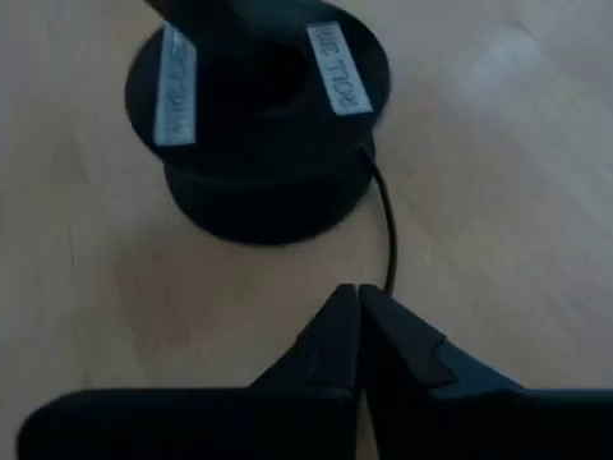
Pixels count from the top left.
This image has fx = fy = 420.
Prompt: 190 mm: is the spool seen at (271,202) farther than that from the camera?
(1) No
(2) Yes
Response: (1) No

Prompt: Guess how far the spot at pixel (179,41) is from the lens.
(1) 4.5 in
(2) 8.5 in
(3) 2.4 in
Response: (1) 4.5 in

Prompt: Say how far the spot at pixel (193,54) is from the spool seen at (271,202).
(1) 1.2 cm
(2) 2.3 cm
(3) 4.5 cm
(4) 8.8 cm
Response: (3) 4.5 cm

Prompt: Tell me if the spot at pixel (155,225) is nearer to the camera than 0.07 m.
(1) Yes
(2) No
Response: (2) No

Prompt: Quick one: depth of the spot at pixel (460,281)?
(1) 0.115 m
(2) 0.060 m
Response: (1) 0.115 m

